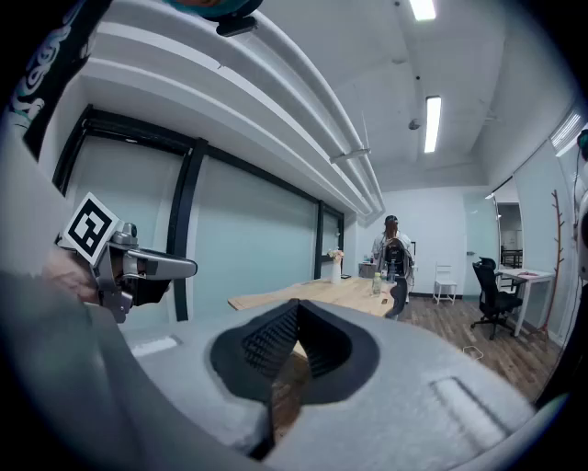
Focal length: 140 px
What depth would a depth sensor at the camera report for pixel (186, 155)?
768 mm

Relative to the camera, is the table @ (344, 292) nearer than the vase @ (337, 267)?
yes

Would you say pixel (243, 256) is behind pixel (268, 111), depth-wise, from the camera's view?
yes

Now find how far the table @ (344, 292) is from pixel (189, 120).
1629 mm

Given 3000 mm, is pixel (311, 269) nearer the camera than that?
yes

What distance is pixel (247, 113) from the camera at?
800 mm

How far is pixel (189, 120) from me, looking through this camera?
624 mm

